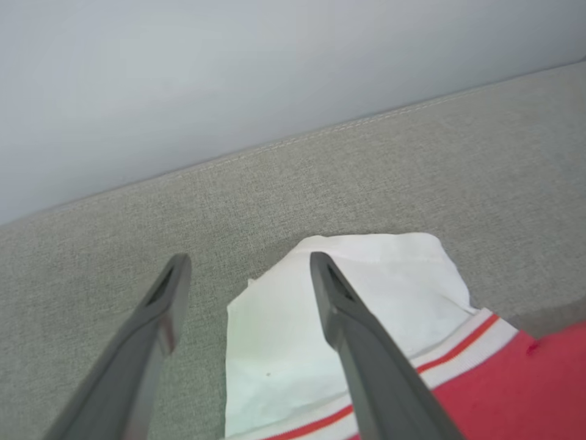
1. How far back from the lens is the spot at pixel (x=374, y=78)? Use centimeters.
32.9 centimeters
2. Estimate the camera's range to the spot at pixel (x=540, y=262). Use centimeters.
21.1 centimeters
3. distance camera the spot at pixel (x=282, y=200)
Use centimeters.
22.6 centimeters
